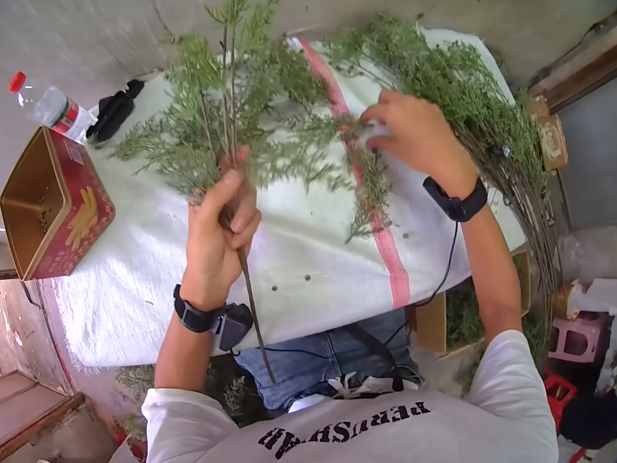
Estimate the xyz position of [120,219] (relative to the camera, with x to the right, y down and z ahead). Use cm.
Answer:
(-30.4, -1.8, 34.0)

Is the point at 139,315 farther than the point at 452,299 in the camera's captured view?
No

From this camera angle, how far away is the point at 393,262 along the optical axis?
0.37 meters

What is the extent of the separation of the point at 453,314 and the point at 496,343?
65.4cm

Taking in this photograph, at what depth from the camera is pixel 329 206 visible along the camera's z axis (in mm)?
370

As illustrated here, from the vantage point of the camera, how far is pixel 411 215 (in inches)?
14.67

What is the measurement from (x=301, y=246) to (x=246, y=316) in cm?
12.0

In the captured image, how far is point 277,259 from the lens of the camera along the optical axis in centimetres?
35.4

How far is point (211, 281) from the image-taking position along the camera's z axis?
25.9cm

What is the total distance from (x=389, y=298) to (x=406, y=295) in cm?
2.9

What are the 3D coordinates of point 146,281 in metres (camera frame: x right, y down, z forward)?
(-0.248, 0.079, 0.338)

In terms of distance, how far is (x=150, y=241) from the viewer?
343 millimetres

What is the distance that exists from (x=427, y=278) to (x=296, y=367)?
34.6 centimetres

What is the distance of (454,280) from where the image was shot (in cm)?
38.9

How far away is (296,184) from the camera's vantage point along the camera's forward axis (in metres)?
0.36

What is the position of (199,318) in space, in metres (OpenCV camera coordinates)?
(-0.123, 0.100, 0.268)

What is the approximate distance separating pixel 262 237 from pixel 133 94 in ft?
1.17

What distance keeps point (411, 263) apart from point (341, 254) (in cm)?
11.6

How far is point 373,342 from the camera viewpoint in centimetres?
52.7

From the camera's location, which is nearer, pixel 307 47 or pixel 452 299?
pixel 307 47
